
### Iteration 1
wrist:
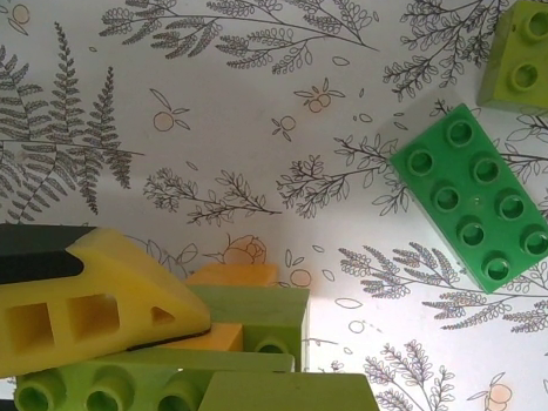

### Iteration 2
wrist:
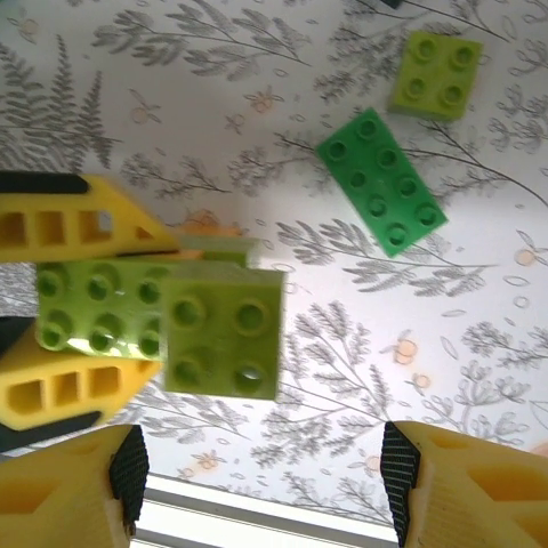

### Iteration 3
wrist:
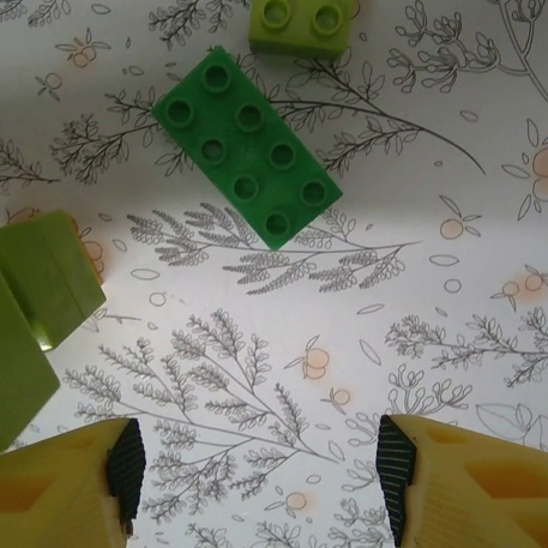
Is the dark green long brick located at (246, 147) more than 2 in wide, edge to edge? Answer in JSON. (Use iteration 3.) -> {"value": false}
